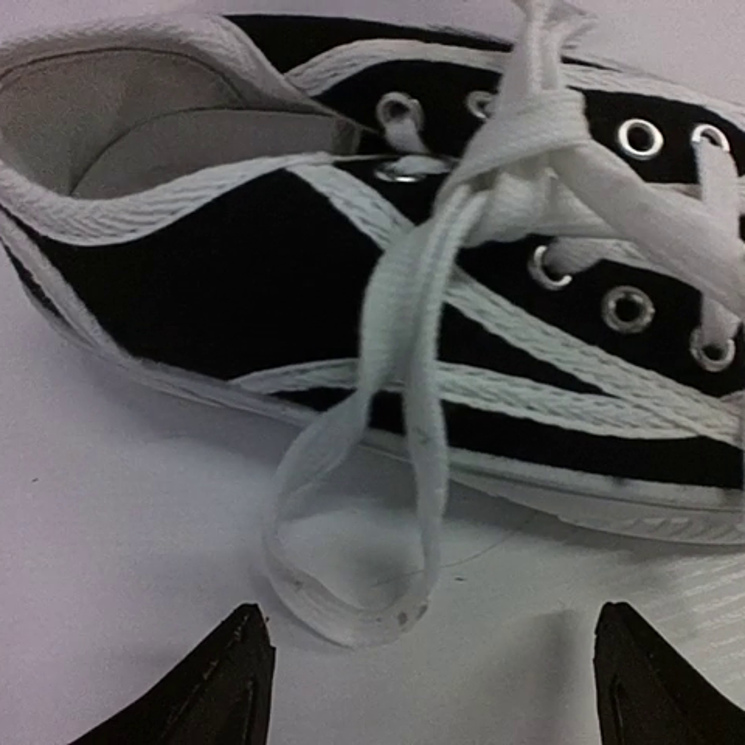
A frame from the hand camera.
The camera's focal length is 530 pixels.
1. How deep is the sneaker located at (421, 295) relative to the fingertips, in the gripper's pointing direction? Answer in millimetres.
approximately 8 millimetres
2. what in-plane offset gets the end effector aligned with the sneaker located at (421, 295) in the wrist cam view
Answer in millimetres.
left: 2 millimetres, then up: 65 millimetres
